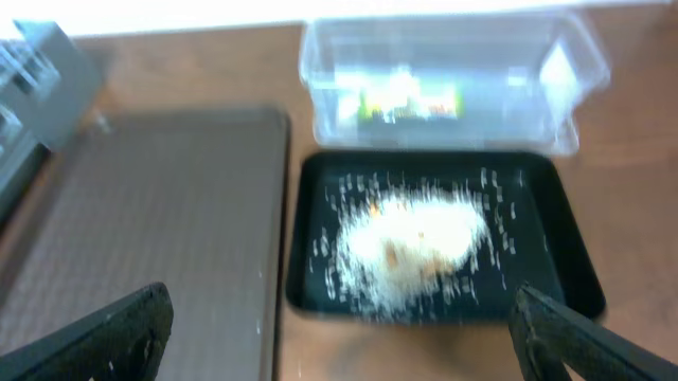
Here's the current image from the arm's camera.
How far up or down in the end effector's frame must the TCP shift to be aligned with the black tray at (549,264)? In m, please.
Down by 0.140 m.
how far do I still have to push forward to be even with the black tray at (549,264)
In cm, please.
21.0 cm.
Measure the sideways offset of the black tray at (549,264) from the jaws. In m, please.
Right by 0.213 m.
